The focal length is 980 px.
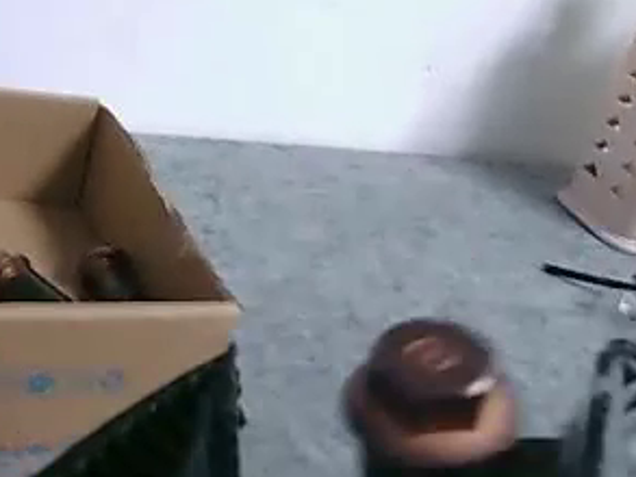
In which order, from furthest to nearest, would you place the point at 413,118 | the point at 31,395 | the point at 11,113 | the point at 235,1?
the point at 413,118 → the point at 235,1 → the point at 11,113 → the point at 31,395

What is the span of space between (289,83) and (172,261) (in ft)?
0.775

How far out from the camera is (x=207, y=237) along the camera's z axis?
1.498ft

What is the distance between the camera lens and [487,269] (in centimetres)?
52.3

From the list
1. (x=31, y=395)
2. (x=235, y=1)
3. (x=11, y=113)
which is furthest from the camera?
(x=235, y=1)

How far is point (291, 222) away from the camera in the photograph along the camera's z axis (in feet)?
1.638

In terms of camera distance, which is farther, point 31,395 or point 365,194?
point 365,194

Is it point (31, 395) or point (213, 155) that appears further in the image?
point (213, 155)

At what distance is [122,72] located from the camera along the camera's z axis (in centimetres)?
50.2

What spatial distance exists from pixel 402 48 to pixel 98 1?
0.641ft

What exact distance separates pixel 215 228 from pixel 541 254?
0.667 ft

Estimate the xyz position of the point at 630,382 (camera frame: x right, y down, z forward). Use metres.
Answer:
(0.036, 0.016, 0.113)

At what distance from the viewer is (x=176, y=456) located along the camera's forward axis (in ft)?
0.339

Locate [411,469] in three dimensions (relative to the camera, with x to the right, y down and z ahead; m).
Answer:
(0.011, 0.027, 0.117)

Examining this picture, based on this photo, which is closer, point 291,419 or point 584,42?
point 291,419

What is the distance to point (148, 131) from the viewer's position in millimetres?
531

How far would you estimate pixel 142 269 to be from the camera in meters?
0.366

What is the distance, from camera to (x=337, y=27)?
55.5cm

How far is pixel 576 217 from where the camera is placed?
641 millimetres

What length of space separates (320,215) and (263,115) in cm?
8.1

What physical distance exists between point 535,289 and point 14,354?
1.031ft

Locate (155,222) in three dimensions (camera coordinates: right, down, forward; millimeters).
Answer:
(-61, -6, 362)

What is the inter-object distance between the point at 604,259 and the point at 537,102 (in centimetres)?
13.4
